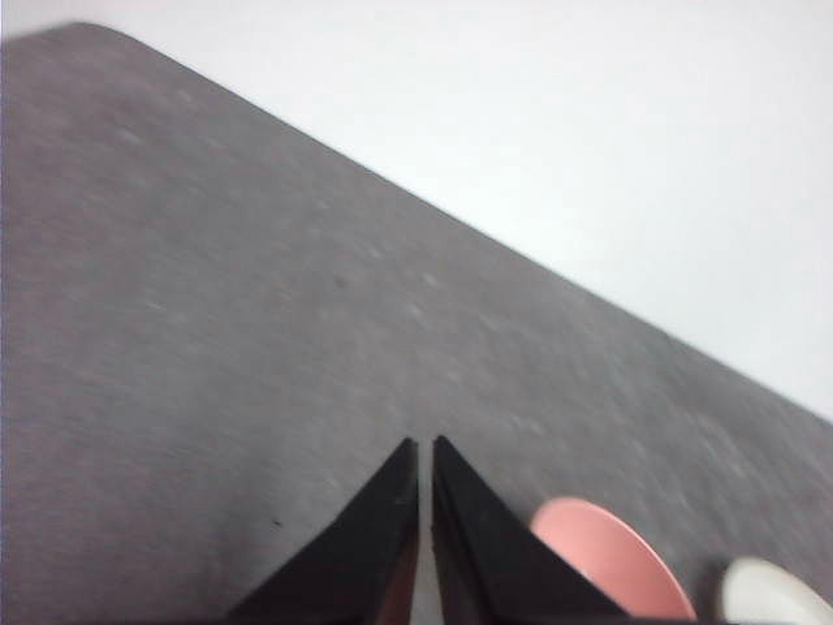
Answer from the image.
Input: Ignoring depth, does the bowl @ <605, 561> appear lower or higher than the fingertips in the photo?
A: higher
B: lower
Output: B
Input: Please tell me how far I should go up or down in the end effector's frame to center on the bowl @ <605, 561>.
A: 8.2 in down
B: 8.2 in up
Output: A
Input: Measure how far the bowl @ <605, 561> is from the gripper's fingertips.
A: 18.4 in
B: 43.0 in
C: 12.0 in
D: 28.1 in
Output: C
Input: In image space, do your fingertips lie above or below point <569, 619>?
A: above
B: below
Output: A
